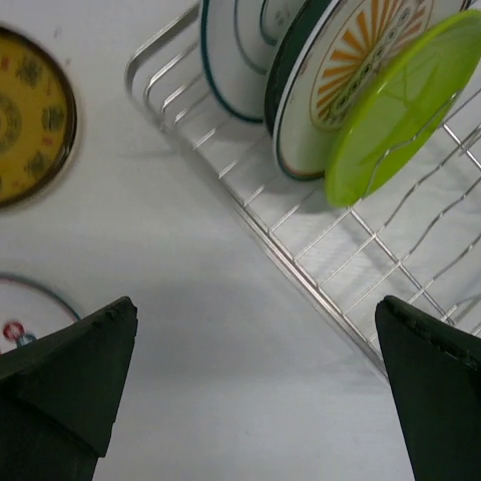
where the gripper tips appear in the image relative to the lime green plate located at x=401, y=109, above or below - Below.
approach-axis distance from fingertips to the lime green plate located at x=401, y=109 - 0.135m.
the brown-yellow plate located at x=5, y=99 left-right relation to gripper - Left.
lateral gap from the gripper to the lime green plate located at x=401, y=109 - Right: 0.088m.
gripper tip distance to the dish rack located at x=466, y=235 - 0.271m.
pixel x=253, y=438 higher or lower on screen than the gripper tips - Lower.
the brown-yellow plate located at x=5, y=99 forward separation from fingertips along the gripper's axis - 0.210m.
